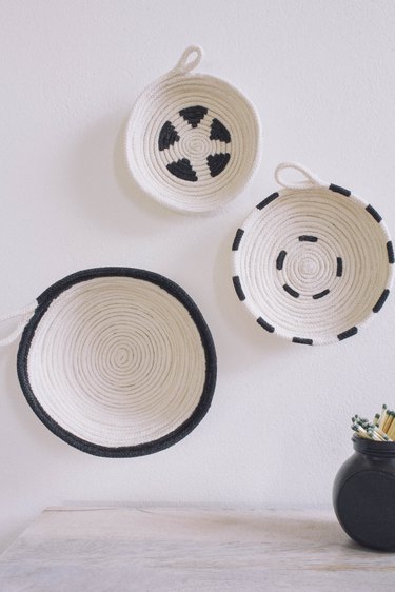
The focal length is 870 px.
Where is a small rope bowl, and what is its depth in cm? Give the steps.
Location: (193, 139)
Endpoints: (186, 48), (199, 211)
Apparent span = sqrt((199 - 186)**2 + (211 - 48)**2) = 164 px
Physical span ~ 13.8 cm
Distance from the camera = focal length * physical span / apparent span = 870 * 13.8 / 164 = 73.2 cm
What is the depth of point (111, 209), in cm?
74.9
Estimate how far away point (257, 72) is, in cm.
73.8
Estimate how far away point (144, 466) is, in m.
0.748
